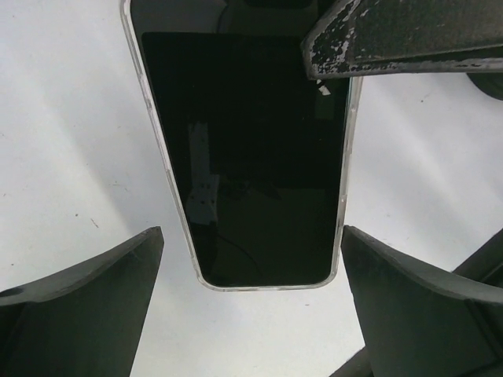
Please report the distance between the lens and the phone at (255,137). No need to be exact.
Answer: 12cm
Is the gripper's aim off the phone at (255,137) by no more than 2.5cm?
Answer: no
